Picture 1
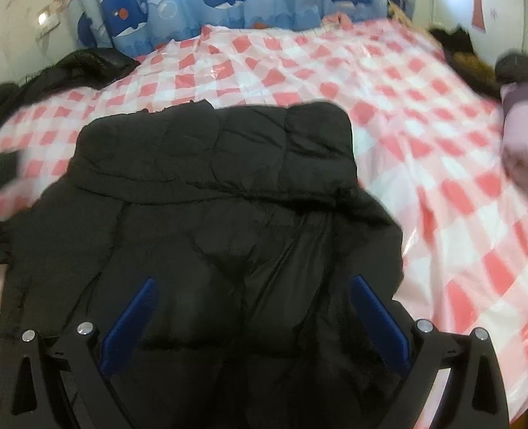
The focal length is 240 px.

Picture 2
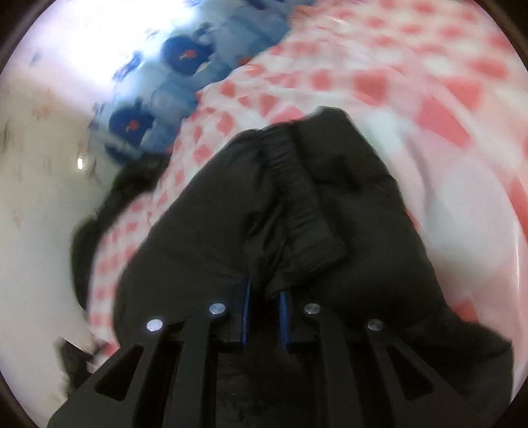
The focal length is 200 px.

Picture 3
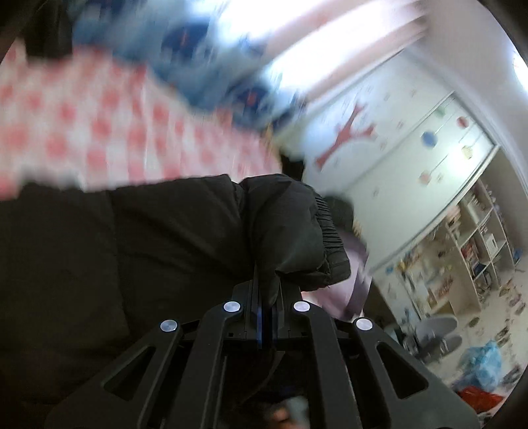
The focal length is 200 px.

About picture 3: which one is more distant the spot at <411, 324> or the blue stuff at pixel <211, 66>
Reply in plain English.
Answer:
It's the spot at <411, 324>.
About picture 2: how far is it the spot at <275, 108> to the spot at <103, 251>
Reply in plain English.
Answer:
Roughly 90.2 cm.
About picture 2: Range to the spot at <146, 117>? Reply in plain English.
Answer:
Looks like 72.4 cm.
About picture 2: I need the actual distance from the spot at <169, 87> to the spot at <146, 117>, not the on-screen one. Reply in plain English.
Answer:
Straight line: 17.4 cm.
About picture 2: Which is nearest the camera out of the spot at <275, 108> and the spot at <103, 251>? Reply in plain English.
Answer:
The spot at <275, 108> is nearer.
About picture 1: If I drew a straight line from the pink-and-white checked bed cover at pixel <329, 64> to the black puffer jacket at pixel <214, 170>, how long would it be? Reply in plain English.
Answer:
Straight line: 48.5 cm.
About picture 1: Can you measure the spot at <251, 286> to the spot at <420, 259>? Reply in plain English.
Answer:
I'd say 16.6 cm.
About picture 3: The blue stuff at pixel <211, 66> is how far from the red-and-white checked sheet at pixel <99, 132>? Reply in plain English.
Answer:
Estimated: 66.6 cm.
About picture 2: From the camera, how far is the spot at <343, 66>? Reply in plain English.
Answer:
Approximately 20.2 cm.
